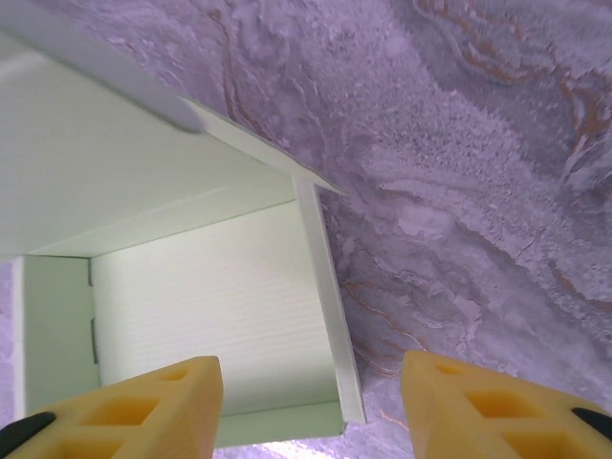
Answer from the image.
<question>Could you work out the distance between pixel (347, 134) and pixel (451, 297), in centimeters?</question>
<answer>About 9 centimeters.</answer>
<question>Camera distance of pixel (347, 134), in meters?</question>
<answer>Around 0.19 meters.</answer>
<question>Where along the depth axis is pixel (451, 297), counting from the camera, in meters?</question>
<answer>That's 0.17 meters.</answer>
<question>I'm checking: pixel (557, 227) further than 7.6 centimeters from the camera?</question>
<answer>Yes.</answer>
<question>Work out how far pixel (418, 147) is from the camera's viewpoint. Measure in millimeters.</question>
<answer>Close to 181 millimeters.</answer>
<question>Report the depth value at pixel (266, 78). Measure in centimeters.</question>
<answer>I'd say 21 centimeters.</answer>
